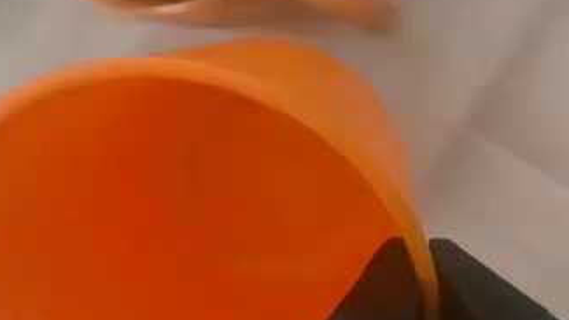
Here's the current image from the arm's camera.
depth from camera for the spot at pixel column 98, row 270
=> It's roughly 145mm from the lens.
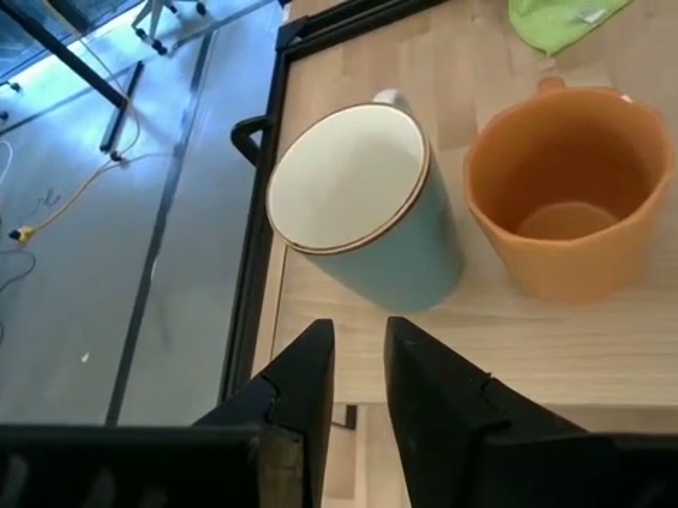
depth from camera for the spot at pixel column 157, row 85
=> It's roughly 2766mm from the lens.
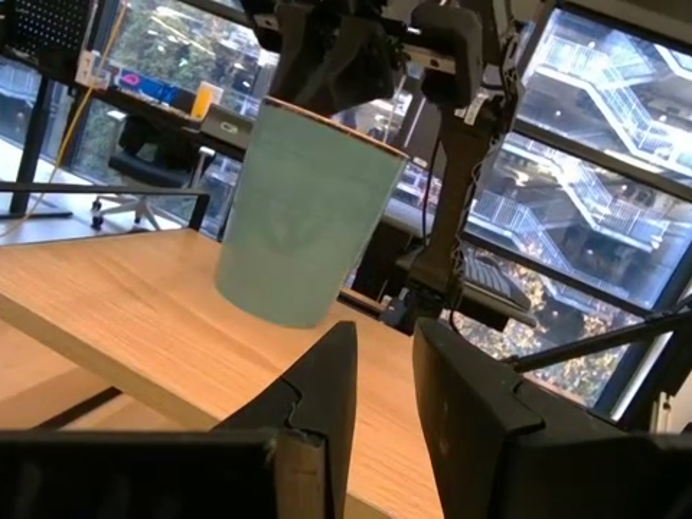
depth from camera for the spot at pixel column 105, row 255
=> It's roughly 270mm from the lens.
